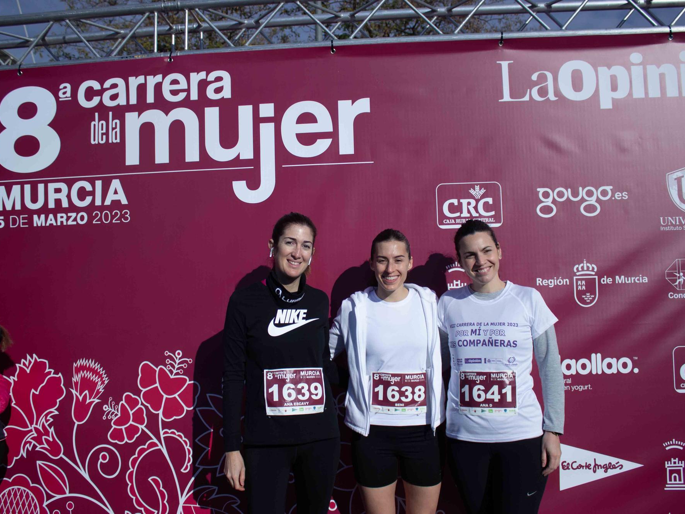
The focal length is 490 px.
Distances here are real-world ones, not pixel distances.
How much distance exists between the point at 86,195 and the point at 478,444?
2752 millimetres

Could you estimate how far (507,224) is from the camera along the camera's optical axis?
120 inches

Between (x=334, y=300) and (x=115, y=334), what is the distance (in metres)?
1.40

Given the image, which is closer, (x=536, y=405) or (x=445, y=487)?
(x=536, y=405)

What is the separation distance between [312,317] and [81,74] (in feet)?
7.76

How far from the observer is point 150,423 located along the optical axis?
3035 mm

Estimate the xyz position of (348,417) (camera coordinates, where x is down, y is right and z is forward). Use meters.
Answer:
(0.79, 0.03, 2.43)

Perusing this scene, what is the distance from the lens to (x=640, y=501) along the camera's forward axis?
2914 millimetres

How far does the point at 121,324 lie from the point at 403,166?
204cm

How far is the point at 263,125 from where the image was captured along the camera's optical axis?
10.3 feet

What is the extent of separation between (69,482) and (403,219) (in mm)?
2657

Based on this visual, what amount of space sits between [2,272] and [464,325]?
2.92 meters

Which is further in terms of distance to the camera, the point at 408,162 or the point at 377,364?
the point at 408,162

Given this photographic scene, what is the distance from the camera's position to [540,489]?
2263 millimetres

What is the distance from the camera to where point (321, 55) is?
3.16 meters

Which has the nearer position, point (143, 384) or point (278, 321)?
point (278, 321)

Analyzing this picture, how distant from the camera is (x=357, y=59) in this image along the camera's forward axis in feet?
10.3

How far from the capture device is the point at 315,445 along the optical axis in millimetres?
2205

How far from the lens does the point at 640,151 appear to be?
3044mm

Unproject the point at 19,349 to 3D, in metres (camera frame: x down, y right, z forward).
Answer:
(0.59, -2.07, 3.12)

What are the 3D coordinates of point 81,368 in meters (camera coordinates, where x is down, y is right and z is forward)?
(0.70, -1.65, 3.08)
